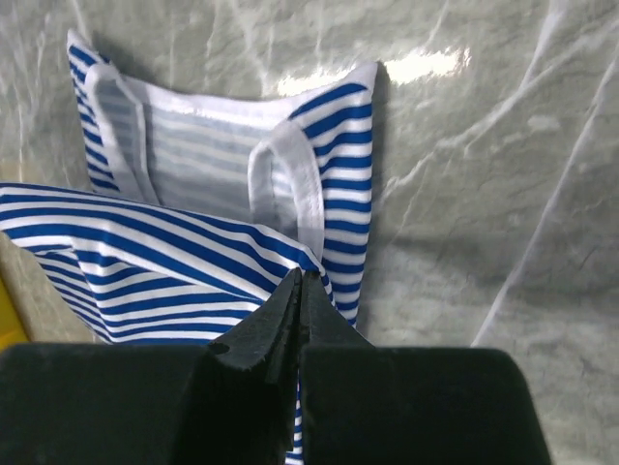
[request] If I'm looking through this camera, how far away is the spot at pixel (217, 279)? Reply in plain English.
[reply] 161 millimetres.
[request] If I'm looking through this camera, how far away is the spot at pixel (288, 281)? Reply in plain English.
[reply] 126 millimetres.
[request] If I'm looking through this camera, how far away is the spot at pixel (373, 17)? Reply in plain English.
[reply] 137 millimetres.
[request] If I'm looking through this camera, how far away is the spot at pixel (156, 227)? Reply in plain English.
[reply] 167 millimetres.
